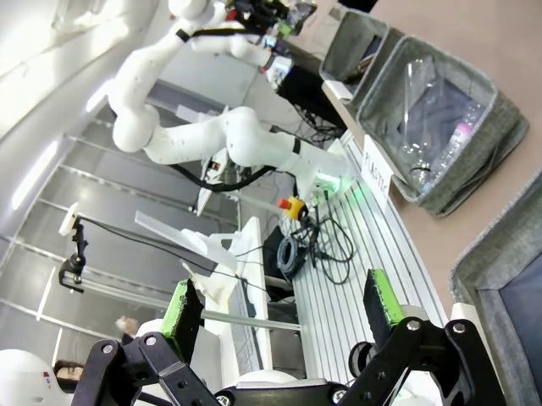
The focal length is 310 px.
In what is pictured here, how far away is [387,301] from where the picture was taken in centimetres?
11.2

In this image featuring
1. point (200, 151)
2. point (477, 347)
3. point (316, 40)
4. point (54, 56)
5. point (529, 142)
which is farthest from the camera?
point (54, 56)

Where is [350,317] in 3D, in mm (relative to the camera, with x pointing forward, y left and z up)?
(766, -209, -286)

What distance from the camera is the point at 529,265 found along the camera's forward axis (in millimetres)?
288

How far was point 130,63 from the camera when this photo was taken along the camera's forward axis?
691mm

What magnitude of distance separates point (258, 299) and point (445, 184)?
774mm

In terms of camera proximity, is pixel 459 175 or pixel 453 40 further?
pixel 453 40

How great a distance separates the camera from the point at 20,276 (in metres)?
2.364

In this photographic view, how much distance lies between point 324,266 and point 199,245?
513 millimetres

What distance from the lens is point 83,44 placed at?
8.706ft

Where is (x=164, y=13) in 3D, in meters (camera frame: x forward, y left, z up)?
(4.542, 1.906, 3.508)

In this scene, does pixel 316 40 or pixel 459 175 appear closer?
pixel 459 175

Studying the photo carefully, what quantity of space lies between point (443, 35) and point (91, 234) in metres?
3.587

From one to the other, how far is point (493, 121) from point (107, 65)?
188.92 inches

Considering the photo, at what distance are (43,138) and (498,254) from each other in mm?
3729

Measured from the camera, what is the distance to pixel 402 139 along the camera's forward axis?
574 millimetres

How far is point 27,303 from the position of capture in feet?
7.524

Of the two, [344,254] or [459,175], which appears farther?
[344,254]

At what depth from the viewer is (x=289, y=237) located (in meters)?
1.093

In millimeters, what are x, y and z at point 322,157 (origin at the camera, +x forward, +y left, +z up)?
(966, -163, 164)

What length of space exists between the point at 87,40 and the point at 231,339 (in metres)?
3.486

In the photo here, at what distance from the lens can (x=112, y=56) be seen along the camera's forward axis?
3750 mm

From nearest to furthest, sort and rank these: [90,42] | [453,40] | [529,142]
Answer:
[529,142] < [453,40] < [90,42]
